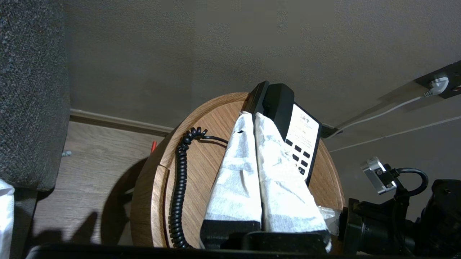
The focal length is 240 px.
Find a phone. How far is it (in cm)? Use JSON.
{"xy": [271, 97], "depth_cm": 38.4}
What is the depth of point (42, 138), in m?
0.368
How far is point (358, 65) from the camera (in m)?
0.525
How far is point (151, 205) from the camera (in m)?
0.302
